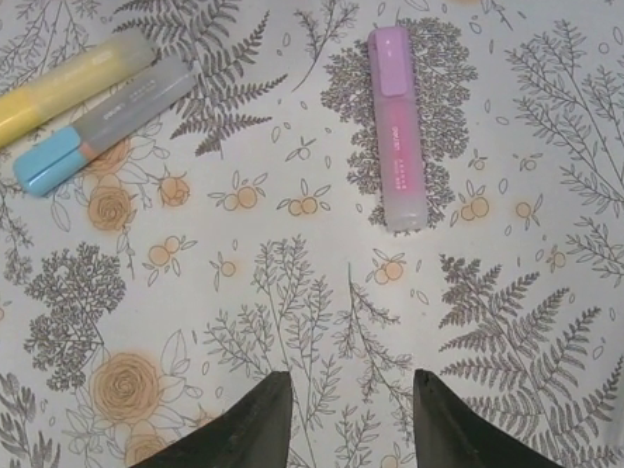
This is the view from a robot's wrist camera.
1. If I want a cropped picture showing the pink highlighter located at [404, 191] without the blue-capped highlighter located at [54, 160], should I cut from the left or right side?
Left
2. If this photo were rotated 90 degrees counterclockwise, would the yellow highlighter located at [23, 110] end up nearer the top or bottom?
Bottom
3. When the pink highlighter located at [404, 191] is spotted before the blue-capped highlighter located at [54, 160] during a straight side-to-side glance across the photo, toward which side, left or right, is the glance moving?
Left
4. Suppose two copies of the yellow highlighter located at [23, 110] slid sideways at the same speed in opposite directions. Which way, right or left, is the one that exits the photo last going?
Right
